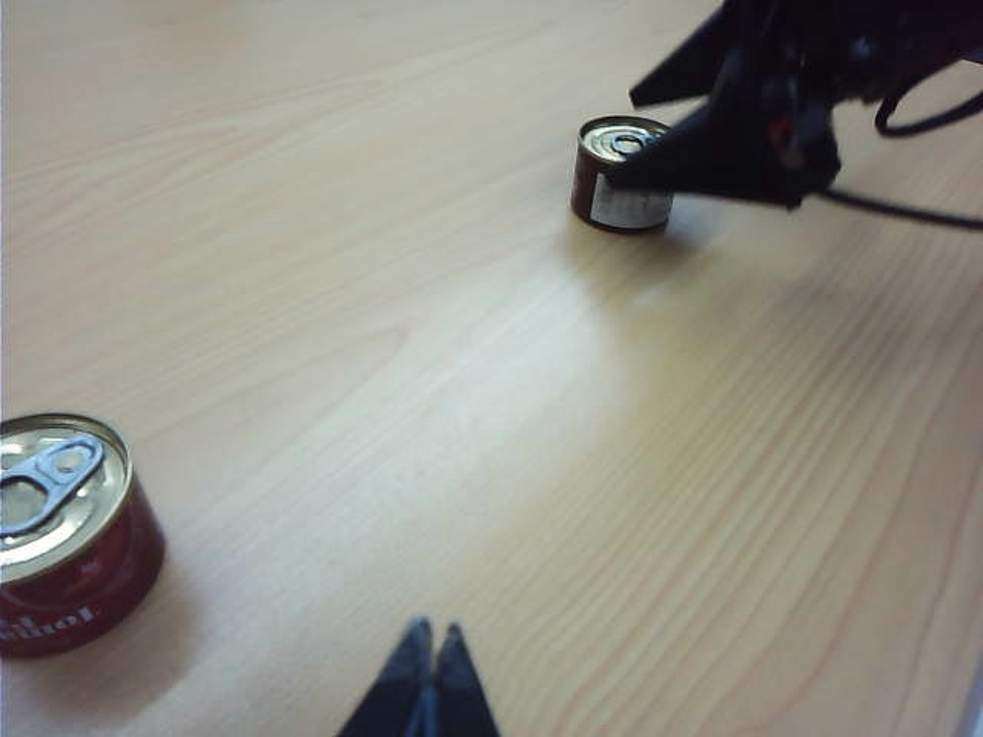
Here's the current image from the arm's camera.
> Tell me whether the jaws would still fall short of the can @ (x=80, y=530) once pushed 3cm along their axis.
yes
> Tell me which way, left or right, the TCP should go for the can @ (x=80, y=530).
left
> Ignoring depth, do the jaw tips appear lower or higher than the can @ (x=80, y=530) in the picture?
lower
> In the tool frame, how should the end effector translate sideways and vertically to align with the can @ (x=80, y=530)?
left 9.6cm / down 3.9cm
